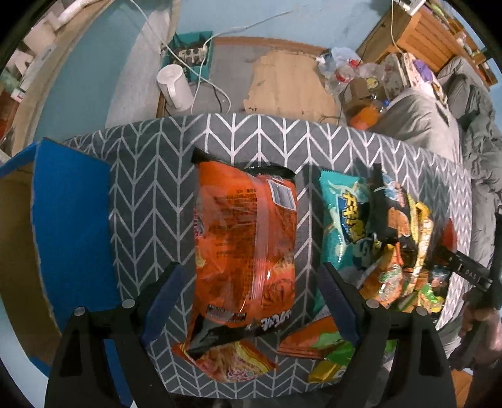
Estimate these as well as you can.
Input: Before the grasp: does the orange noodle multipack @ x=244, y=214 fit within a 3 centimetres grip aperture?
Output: No.
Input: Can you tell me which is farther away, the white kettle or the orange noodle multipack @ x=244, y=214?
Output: white kettle
